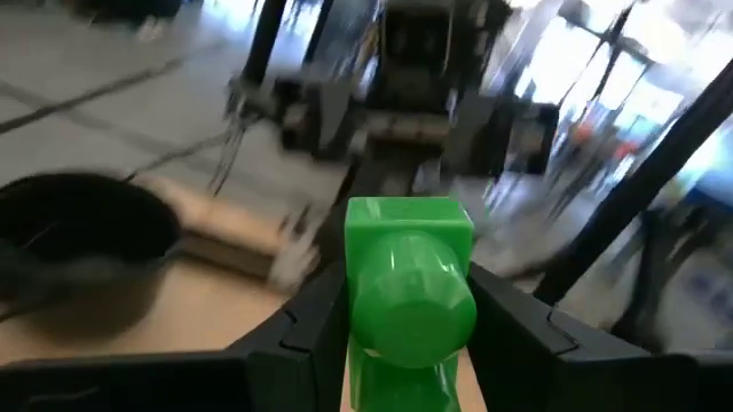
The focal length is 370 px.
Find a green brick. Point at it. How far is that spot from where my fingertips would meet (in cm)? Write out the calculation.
Where the fingertips would meet: at (403, 274), depth ≈ 11.0 cm
Green brick: at (407, 280), depth ≈ 7.6 cm
Forward = object depth - fingertip depth = 7.6 - 11.0 = -3.4 cm
Right of the fingertips ≈ -0.2 cm
Down from the fingertips ≈ -0.4 cm
Distance = √(forward² + right² + down²) = √((-3.4)² + (-0.2)² + (-0.4)²) = 3.4 cm
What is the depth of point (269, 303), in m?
0.57
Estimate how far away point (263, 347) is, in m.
0.06
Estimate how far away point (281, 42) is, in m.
0.90
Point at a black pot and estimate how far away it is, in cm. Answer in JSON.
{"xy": [69, 246], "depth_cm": 45.4}
